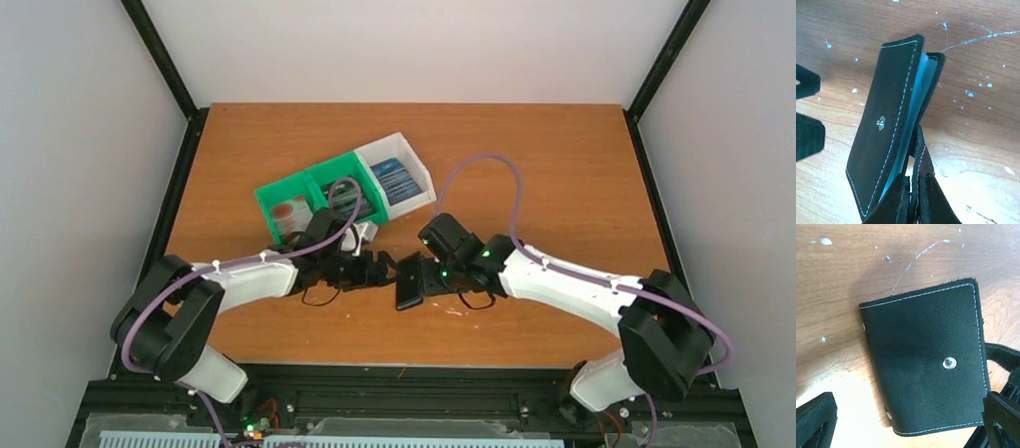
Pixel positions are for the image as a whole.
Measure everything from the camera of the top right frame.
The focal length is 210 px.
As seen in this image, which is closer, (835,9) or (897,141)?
(897,141)

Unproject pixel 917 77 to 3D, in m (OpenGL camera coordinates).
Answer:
(0.005, 0.018, -0.107)

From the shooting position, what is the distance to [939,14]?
16.4 cm

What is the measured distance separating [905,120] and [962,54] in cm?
8.4

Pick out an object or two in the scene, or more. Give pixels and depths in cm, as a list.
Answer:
- card holder [882, 143]: 11.8 cm

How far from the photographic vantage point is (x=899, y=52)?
0.124 meters

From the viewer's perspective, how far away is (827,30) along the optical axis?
19.3 cm

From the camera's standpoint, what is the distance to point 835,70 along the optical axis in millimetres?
192

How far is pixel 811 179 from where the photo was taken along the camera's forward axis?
7.99 inches

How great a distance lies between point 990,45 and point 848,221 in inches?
7.61

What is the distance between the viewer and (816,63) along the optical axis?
198mm

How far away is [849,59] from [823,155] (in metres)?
0.093

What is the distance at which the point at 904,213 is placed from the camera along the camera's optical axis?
6.1 centimetres

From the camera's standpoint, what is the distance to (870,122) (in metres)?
0.144

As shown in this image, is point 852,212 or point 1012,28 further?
point 852,212

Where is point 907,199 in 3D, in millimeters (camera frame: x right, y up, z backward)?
(0, -29, -69)

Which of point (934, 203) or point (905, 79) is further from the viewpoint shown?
point (905, 79)

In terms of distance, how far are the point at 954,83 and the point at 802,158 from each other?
0.115 metres
